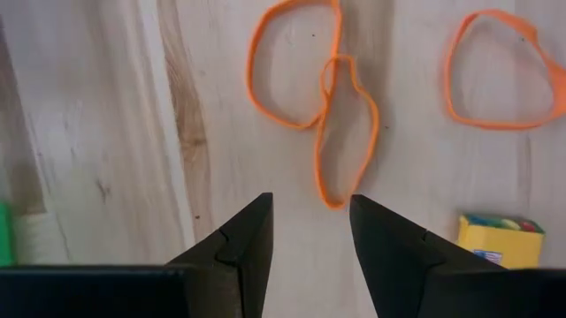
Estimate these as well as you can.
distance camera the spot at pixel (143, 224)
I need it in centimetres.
Roughly 16.6 cm.

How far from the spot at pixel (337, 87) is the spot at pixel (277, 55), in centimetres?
Somewhere around 3.5 cm.

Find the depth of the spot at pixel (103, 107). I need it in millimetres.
158 mm or so.

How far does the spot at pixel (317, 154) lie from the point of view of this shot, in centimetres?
15.2 cm from the camera.

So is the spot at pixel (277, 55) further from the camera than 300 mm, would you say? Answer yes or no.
No

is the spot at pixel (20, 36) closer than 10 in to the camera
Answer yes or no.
Yes

